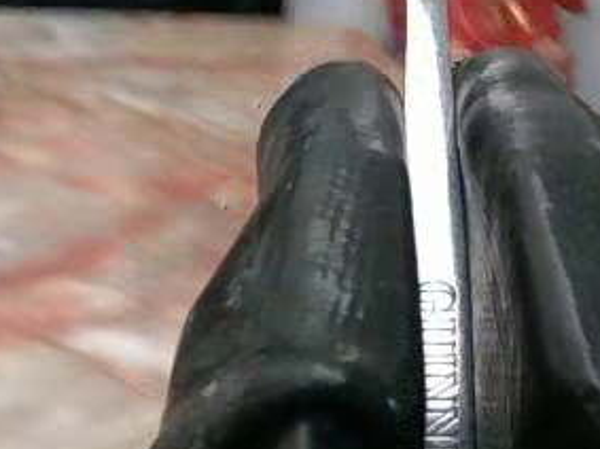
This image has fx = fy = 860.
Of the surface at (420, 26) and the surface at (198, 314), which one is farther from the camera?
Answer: The surface at (420, 26)
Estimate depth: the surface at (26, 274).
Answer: ~14.8 in
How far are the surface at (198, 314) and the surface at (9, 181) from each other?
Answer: ~16.2 in
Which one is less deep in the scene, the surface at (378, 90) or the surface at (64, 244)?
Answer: The surface at (378, 90)
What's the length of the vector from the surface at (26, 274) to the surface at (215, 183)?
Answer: ~4.9 in
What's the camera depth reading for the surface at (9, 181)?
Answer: ~17.9 in
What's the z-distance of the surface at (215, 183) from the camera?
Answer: ~18.4 in
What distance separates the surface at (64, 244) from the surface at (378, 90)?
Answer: ~13.0 in
